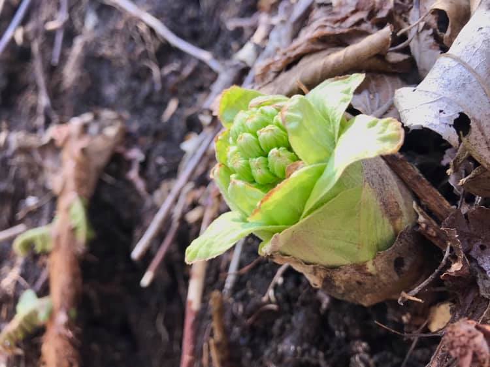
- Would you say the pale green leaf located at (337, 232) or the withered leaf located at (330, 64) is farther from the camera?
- The withered leaf
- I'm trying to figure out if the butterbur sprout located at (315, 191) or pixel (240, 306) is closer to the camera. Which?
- The butterbur sprout located at (315, 191)
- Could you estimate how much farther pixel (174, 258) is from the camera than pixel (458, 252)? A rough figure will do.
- About 0.10 m
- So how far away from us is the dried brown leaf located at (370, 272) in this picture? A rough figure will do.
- About 0.17 m
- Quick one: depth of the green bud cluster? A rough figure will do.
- About 0.16 m
